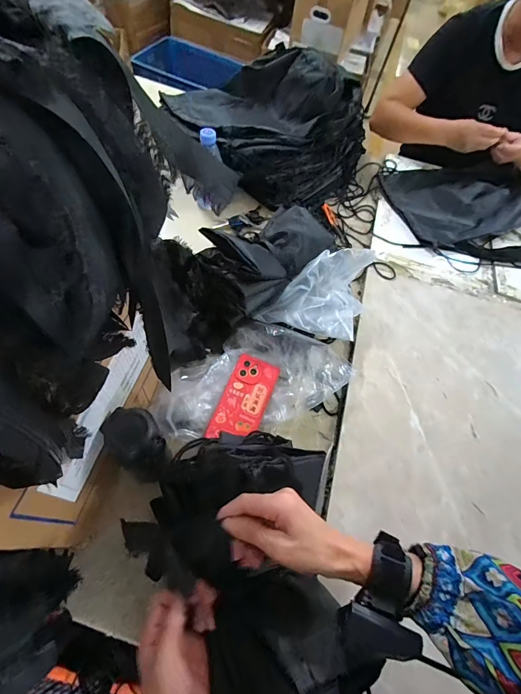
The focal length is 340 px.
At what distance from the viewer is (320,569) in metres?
0.315

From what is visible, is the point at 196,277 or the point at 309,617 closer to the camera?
the point at 309,617

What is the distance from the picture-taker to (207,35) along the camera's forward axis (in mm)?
1788

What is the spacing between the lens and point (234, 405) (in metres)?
0.567

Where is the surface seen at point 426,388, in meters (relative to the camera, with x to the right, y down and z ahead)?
(0.307, 0.078, 0.629)

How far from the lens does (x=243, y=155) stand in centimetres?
71.9

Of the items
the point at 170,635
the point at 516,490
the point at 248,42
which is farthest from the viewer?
the point at 248,42

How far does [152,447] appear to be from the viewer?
396 millimetres

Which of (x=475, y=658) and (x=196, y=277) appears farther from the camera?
(x=196, y=277)

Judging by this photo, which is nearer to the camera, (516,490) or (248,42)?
(516,490)

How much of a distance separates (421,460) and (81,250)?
0.584m

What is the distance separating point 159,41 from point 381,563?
8.106ft

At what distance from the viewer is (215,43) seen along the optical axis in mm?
1768

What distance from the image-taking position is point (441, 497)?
0.537 meters

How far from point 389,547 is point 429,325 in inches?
19.64

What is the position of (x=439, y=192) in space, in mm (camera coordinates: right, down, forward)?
(471, -407, 895)

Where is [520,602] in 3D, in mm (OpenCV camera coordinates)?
(210, 206, 274)

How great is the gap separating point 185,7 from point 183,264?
2.056 meters

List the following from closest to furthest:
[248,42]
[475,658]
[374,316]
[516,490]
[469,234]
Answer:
[475,658] → [516,490] → [374,316] → [469,234] → [248,42]

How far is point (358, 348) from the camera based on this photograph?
2.145 ft

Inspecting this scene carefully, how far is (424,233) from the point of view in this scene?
2.658ft

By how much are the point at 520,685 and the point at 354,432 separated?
1.115 ft

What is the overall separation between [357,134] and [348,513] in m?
0.883
